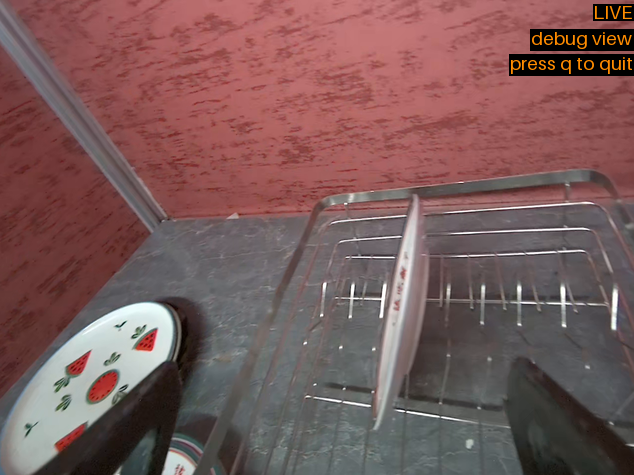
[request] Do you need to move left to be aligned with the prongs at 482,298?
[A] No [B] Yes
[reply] A
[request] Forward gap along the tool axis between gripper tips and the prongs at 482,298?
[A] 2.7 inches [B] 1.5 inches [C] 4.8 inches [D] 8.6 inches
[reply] D
